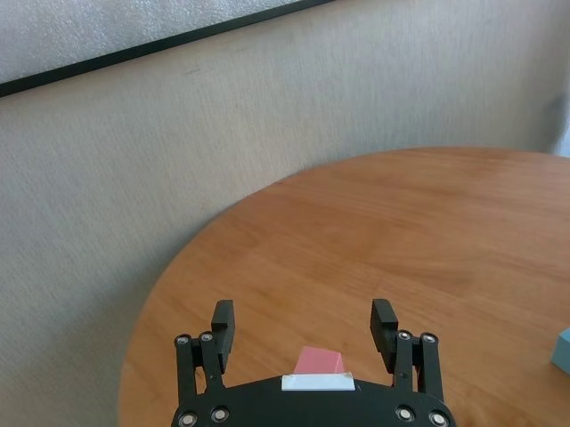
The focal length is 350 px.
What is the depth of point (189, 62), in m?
0.45
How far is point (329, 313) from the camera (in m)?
0.33
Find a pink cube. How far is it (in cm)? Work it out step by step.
Location: (321, 363)
Edges: (297, 359), (342, 359)
Apparent span = 342 - 297 = 45 px
Actual span ≈ 3.3 cm
Distance = focal length * actual span / apparent span = 350 * 3.3 / 45 = 25.7 cm
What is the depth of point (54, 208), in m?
0.42
